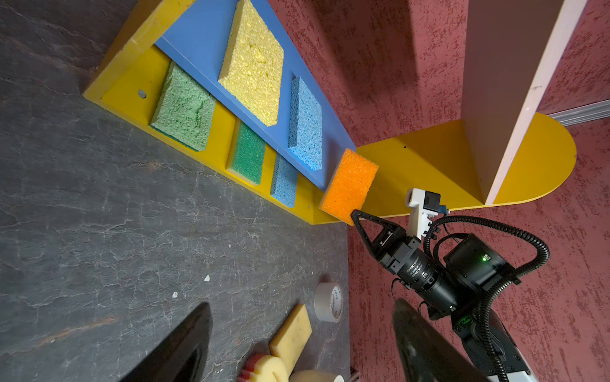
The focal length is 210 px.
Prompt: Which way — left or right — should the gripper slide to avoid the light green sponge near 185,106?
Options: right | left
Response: right

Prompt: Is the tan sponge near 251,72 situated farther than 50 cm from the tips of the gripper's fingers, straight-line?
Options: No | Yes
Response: No

